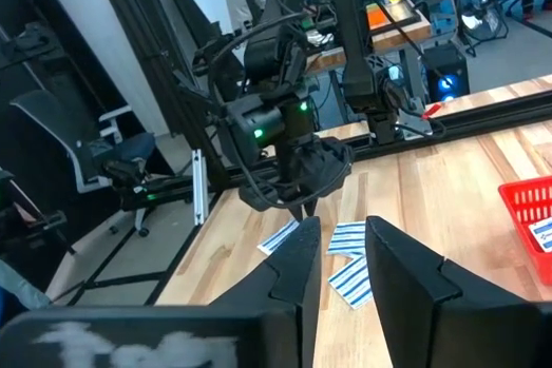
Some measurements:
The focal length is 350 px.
Relative to the striped packet near 346,243, is the red basket near 536,198 on the left or the right in the image?
=> right
Straight-line check: does the blue-striped packet near 348,282 lie within 8.8 in of the fingertips?
=> no
Which vertical direction in the frame gets the blue-striped packet near 348,282 over to the red basket near 536,198?
=> up
